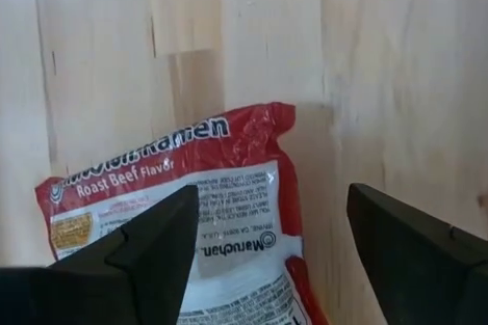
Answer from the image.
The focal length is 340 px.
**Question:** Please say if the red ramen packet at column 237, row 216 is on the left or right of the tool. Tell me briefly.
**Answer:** Left.

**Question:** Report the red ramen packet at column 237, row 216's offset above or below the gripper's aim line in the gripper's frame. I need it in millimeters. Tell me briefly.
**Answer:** 7mm down in the tool frame.

